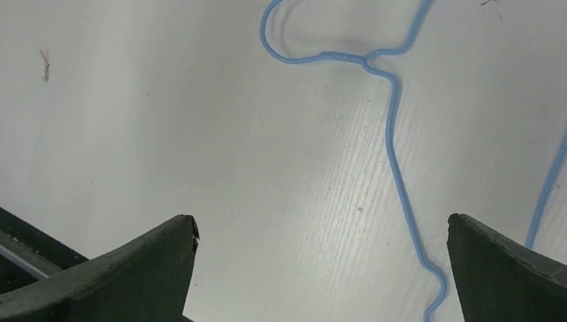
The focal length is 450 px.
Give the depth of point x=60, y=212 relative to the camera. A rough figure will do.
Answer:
Around 466 mm
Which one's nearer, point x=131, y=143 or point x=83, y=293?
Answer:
Point x=83, y=293
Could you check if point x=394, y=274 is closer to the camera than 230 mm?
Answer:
No
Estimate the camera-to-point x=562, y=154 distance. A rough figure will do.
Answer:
Around 251 mm
